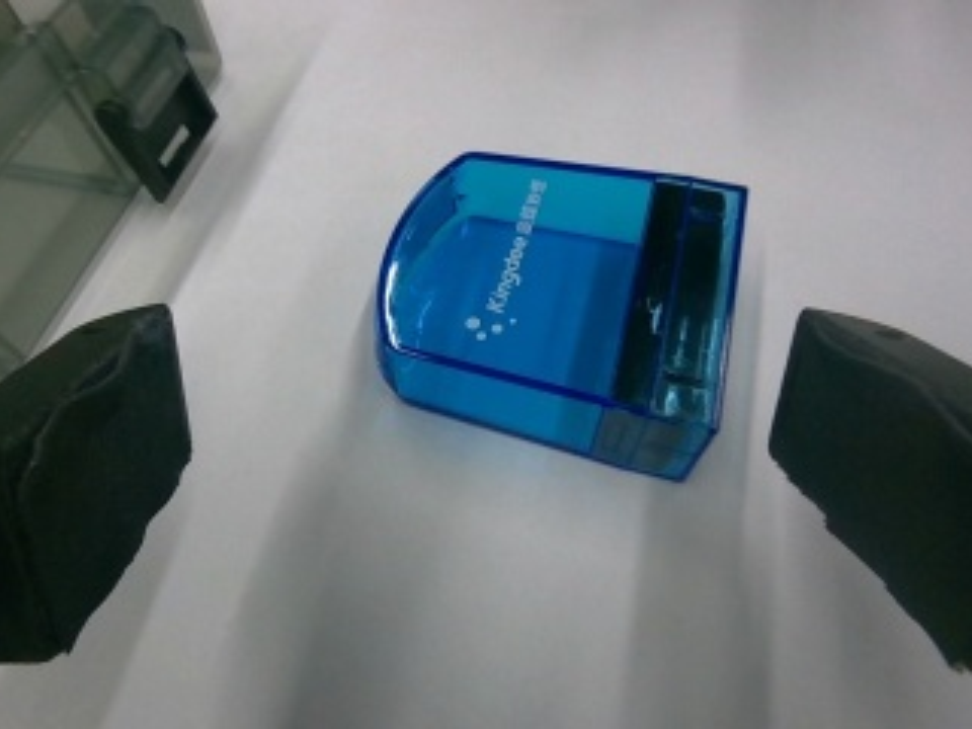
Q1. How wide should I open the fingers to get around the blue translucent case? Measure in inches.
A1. About 2.2 in

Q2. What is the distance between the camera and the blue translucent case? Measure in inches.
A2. About 4.6 in

